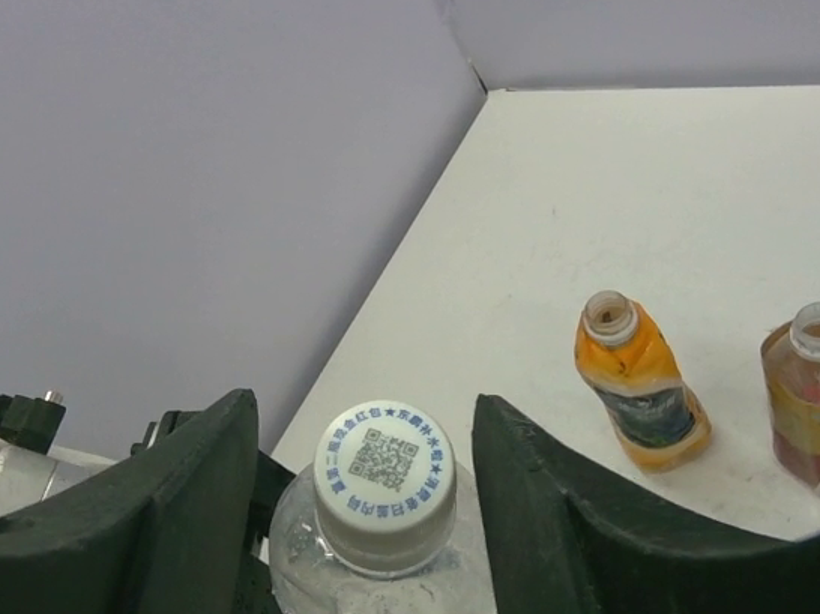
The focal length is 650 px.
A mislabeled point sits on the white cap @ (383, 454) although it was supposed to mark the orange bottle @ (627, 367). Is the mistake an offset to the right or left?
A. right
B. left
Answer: B
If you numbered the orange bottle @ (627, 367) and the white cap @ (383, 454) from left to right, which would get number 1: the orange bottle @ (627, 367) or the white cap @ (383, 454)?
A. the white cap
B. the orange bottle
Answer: A
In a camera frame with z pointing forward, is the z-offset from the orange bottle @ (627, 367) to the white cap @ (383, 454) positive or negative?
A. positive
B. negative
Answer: B
